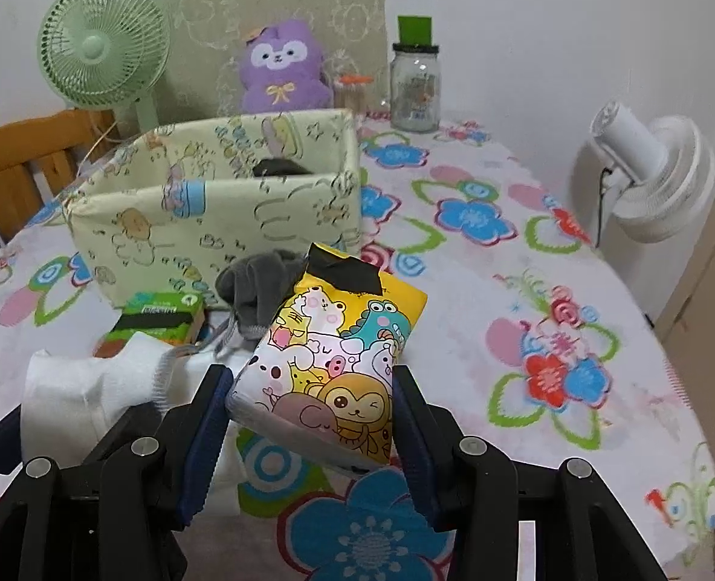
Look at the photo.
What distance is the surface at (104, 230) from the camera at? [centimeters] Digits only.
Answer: 19.4
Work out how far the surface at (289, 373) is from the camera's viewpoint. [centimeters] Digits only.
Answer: 10.5
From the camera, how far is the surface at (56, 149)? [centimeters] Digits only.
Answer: 57.4
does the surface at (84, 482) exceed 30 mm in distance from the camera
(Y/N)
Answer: Y
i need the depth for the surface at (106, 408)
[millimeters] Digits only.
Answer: 103
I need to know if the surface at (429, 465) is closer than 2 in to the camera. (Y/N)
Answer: N
